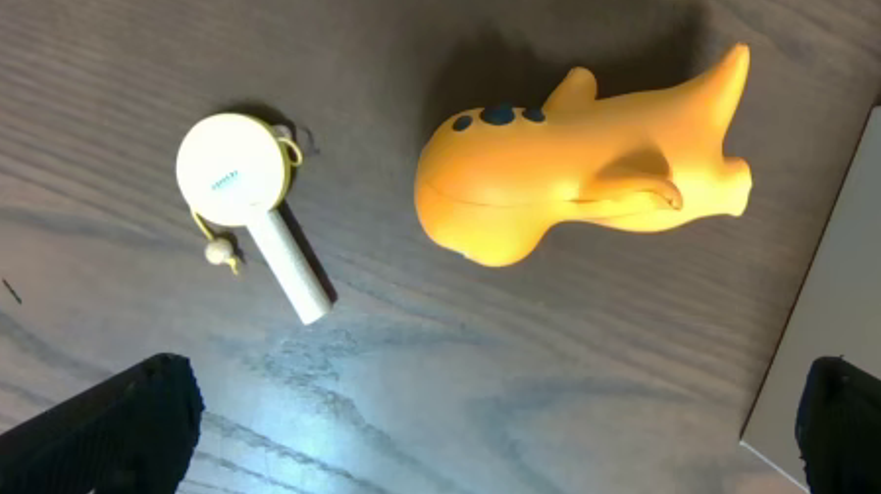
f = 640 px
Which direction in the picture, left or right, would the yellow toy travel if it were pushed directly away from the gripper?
right
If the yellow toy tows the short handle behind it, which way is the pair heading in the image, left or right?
right
